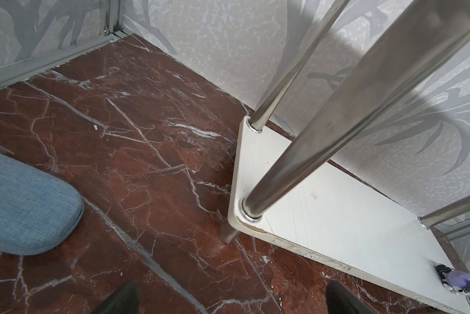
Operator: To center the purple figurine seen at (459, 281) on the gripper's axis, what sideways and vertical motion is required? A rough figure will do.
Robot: The alignment correction needed for the purple figurine seen at (459, 281) in the gripper's frame is 368 millimeters right and 199 millimeters down.
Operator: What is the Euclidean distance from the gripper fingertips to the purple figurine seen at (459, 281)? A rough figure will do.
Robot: The distance from the fingertips to the purple figurine seen at (459, 281) is 446 millimeters.
